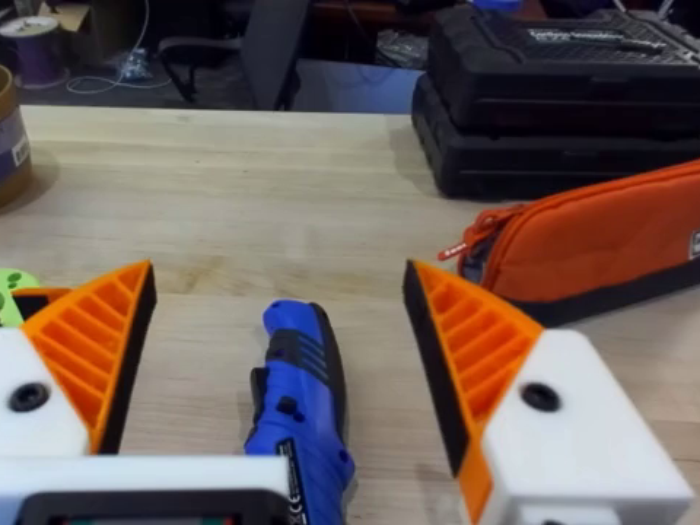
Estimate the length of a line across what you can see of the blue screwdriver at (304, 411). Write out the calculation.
True span ≈ 5.1 cm
Endpoints: (254, 411), (346, 411)
Apparent span = 346 - 254 = 92 px
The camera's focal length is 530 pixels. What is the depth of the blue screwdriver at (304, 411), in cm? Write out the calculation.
Depth = focal length × true span / apparent span = 530 × 5.1 / 92 = 29.4 cm
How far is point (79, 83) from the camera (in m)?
2.912
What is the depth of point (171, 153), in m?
0.561
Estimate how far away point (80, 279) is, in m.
0.415
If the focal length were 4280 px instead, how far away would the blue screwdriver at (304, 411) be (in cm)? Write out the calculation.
Depth = focal length × true span / apparent span = 4280 × 5.1 / 92 = 237.3 cm
